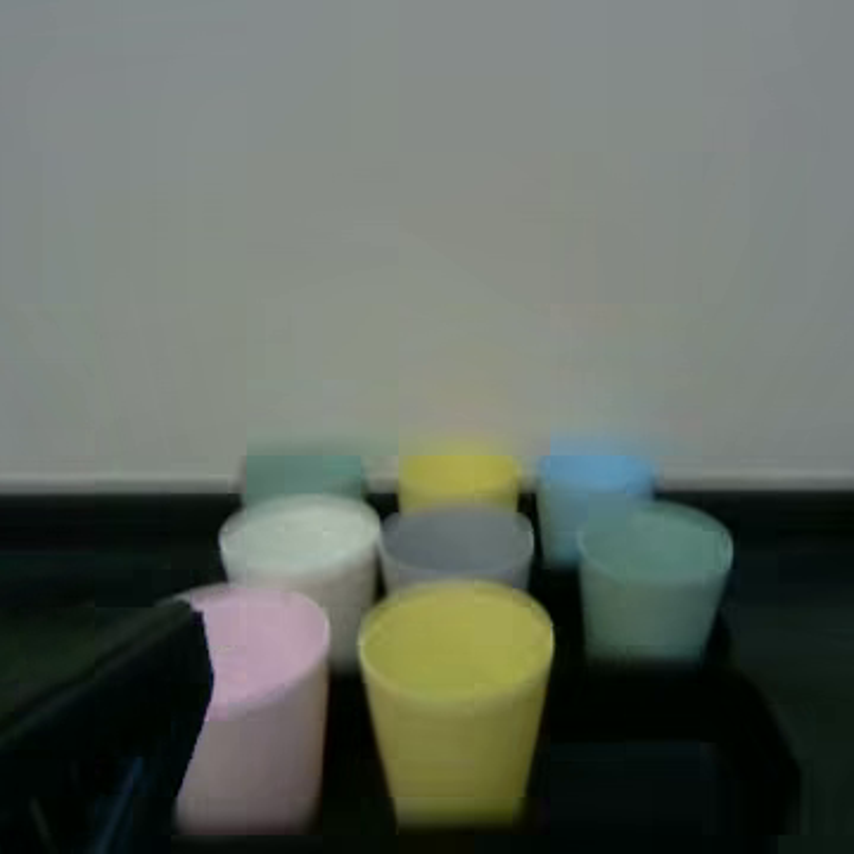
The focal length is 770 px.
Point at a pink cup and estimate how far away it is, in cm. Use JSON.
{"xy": [252, 781], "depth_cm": 27.5}
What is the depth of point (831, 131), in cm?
46.6
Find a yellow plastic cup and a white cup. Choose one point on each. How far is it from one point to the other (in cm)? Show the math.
Yellow plastic cup: at (459, 636), depth ≈ 32.3 cm
White cup: at (295, 542), depth ≈ 39.5 cm
Offset in the image plane ≈ 9.6 cm
Depth offset = 39.5 − 32.3 = 7.2 cm
Distance = √(offset in the image plane² + depth offset²) = √(9.6² + 7.2²) = 12.0 cm
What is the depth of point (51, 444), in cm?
50.0
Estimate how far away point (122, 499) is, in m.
0.52
